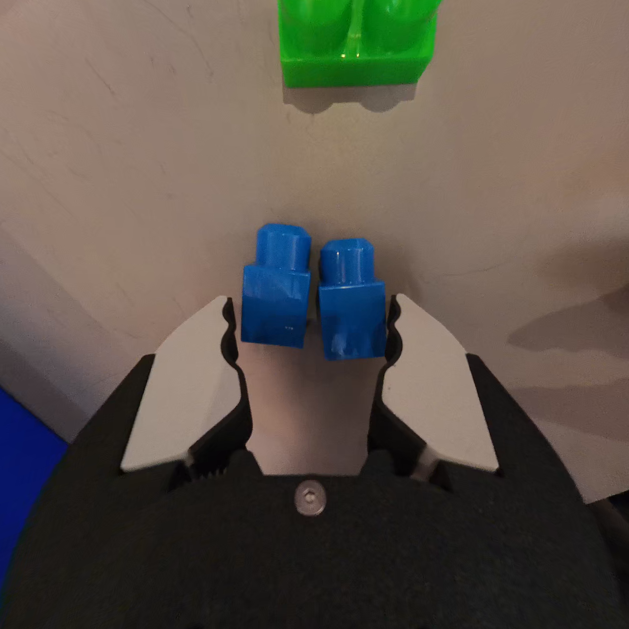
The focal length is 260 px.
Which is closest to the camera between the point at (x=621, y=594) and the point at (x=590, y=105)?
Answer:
point at (x=590, y=105)
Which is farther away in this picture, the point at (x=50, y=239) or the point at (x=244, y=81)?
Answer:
point at (x=50, y=239)
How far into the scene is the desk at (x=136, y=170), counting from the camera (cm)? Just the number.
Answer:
13.9
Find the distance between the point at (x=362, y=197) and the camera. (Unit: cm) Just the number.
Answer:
14.1
